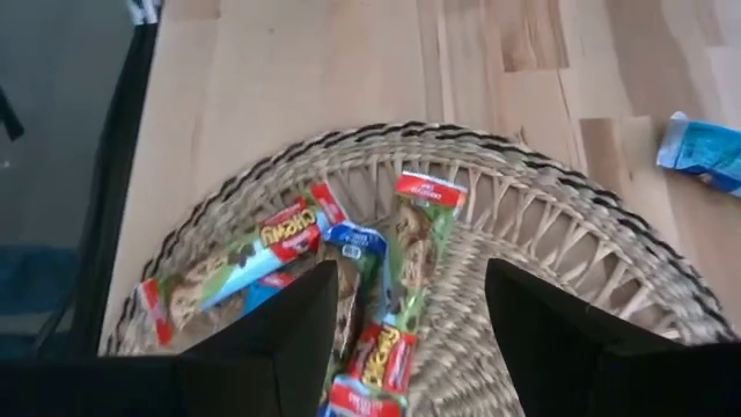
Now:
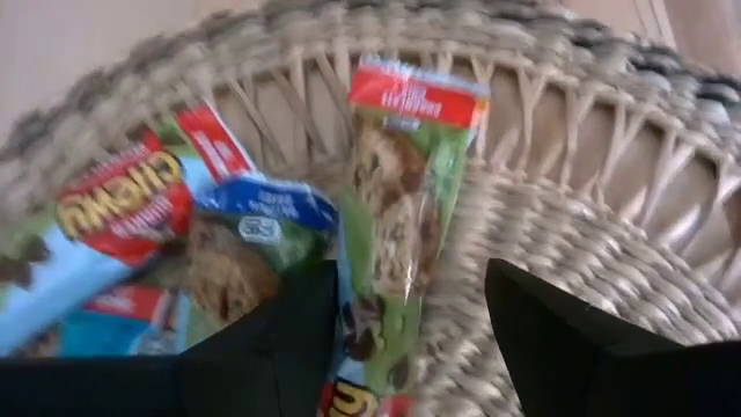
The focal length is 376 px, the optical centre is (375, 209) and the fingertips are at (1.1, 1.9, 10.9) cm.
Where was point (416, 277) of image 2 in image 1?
[422, 279]
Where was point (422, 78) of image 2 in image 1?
[432, 181]
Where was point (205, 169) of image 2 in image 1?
[324, 217]
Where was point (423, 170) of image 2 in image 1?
[429, 229]
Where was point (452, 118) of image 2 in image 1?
[446, 203]
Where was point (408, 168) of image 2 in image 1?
[422, 227]
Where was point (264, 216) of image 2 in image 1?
[354, 245]
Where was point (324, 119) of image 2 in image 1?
[385, 195]
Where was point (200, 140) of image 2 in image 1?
[322, 203]
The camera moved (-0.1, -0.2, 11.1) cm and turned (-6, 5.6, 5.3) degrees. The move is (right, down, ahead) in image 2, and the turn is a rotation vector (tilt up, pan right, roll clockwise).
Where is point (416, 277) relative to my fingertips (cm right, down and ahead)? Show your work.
In image 1: (422, 279)
Lens distortion: small
Without the rotation = (422, 279) rotated by (6, -5.6, -5.3) degrees = (389, 236)
Disparity in y = 236 - 277 = -41 px
Pixels from centre = 236 - 209 = 27 px
Depth = (focal length * move down - pixels from centre * move ahead) / disparity = (376 * (-0.2) - 27 * 11.1) / (-41) = (-75.2 - 299.7) / (-41) = -374.9 / (-41) = 9.1 cm
Right of the camera = (x - centre x) * depth / focal length = (416 - 375) * 9.1 / 376 = 1.0 cm
Down from the camera = (y - centre y) * depth / focal length = (277 - 209) * 9.1 / 376 = 1.6 cm
Offset = (right, down, depth) - fingertips = (1.0, 1.6, 9.1) - (1.1, 1.9, 10.9) = (-0.1, -0.3, -1.8) cm
Between the fingers? yes
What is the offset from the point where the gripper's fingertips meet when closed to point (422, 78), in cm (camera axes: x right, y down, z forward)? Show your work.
In image 1: (432, 181)
Lens distortion: small
Without the rotation = (432, 181) rotated by (6, -5.6, -5.3) degrees = (391, 138)
Disparity in y = 138 - 78 = 60 px
Pixels from centre = 138 - 209 = -71 px
Depth = (focal length * move down - pixels from centre * move ahead) / disparity = (376 * (-0.2) - (-71) * 11.1) / 60 = (-75.2 - (-788.1)) / 60 = 712.9 / 60 = 11.9 cm
Right of the camera = (x - centre x) * depth / focal length = (422 - 375) * 11.9 / 376 = 1.5 cm
Down from the camera = (y - centre y) * depth / focal length = (78 - 209) * 11.9 / 376 = -4.1 cm
Offset = (right, down, depth) - fingertips = (1.5, -4.1, 11.9) - (1.1, 1.9, 10.9) = (0.4, -6.0, 1.0) cm
Between the fingers? no
